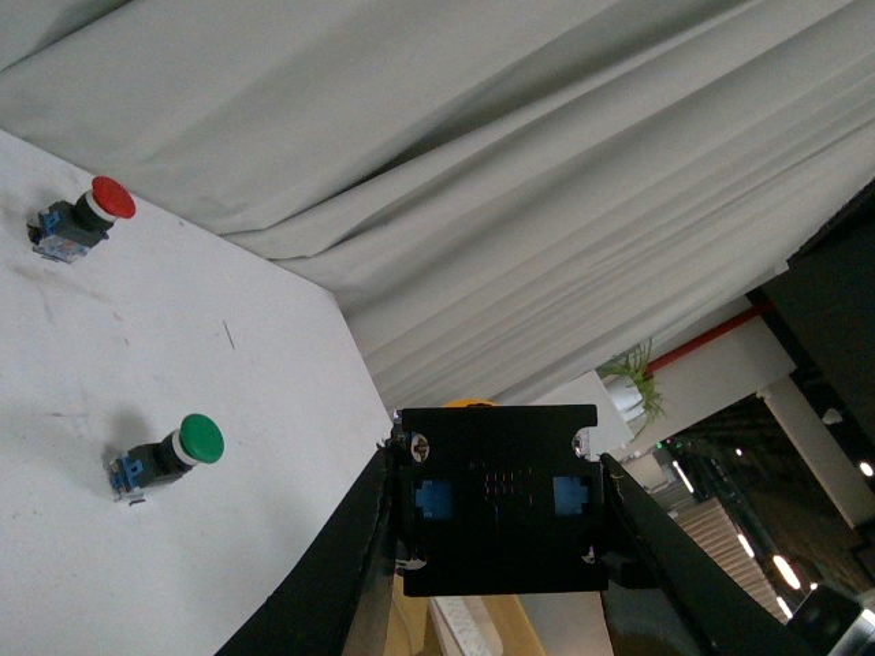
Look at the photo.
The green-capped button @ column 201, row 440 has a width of 3.0 centimetres.
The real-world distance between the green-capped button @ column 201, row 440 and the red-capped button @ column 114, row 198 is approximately 21.1 centimetres.
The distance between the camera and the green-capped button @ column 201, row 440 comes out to 38.0 centimetres.
